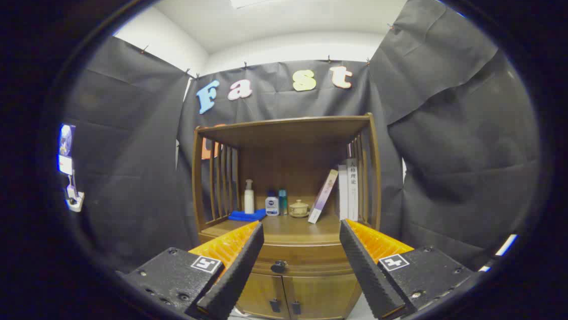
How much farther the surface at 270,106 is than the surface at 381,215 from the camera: 283 mm.
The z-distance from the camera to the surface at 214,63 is 1875 mm.
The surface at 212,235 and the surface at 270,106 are 1065 mm apart.
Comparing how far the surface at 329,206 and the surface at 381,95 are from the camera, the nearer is the surface at 329,206.
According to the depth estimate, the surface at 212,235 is 421 mm from the camera.
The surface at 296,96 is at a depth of 1168 mm.
